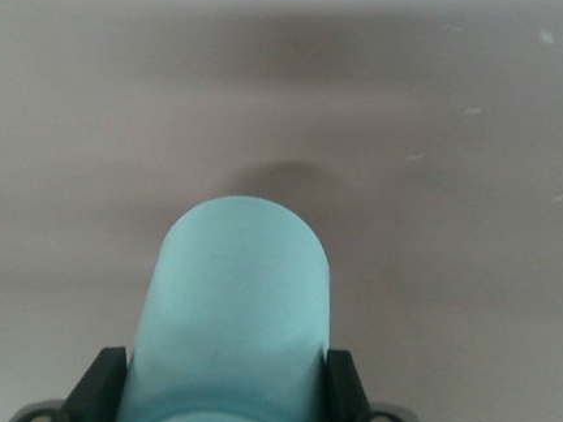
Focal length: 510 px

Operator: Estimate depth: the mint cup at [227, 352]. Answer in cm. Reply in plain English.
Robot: The estimated depth of the mint cup at [227, 352] from the camera is 13 cm.
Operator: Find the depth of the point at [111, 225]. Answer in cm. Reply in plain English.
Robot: In this image, the depth of the point at [111, 225] is roughly 28 cm.
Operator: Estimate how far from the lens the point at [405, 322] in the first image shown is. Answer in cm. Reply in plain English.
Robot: The point at [405, 322] in the first image shown has a depth from the camera of 29 cm.
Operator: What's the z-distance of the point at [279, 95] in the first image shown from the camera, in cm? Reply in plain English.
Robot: Looking through the camera, the point at [279, 95] in the first image shown is about 24 cm away.
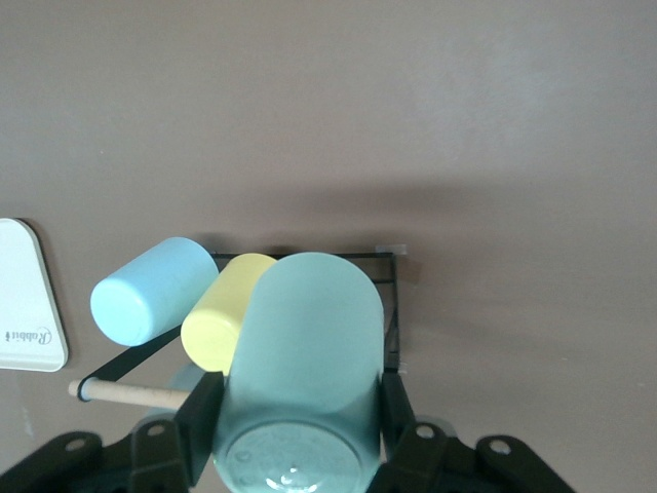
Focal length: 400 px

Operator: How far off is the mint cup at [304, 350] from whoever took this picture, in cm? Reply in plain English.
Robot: Relative to the camera, the mint cup at [304, 350] sits at a depth of 14 cm.
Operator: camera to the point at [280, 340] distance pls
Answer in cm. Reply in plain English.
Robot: The camera sees the point at [280, 340] at a depth of 14 cm.
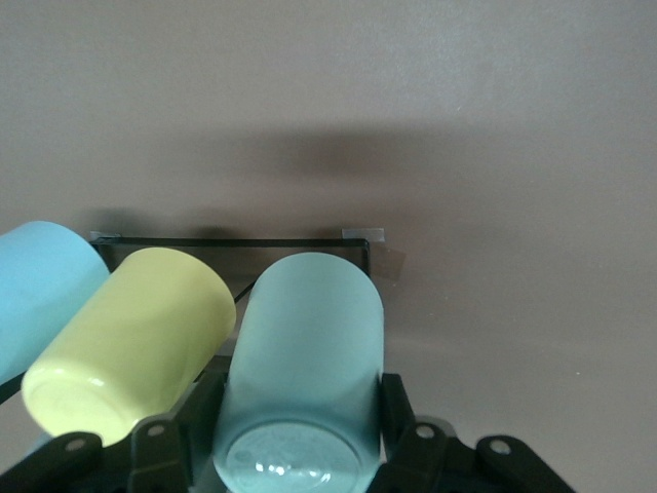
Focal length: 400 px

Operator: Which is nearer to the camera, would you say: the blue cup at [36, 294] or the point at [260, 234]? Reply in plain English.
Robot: Between the blue cup at [36, 294] and the point at [260, 234], the one that comes first in depth is the blue cup at [36, 294].
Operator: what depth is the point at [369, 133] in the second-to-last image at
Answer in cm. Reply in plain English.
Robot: The point at [369, 133] in the second-to-last image has a depth from the camera of 37 cm.
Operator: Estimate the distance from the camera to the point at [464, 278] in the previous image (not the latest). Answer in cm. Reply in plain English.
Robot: Relative to the camera, the point at [464, 278] in the previous image (not the latest) sits at a depth of 38 cm.
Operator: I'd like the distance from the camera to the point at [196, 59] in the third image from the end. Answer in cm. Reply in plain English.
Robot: Measured from the camera, the point at [196, 59] in the third image from the end is 23 cm away.
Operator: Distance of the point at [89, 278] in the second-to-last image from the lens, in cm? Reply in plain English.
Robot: The z-distance from the camera to the point at [89, 278] in the second-to-last image is 50 cm.
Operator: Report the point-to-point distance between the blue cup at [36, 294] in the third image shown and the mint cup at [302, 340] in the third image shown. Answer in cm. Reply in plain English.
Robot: The real-world distance between the blue cup at [36, 294] in the third image shown and the mint cup at [302, 340] in the third image shown is approximately 15 cm.
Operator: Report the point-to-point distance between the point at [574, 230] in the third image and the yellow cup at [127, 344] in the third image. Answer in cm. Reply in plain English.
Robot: Between the point at [574, 230] in the third image and the yellow cup at [127, 344] in the third image, the distance is 27 cm.
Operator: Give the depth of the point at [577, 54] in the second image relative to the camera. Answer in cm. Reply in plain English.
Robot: The camera is separated from the point at [577, 54] in the second image by 31 cm.
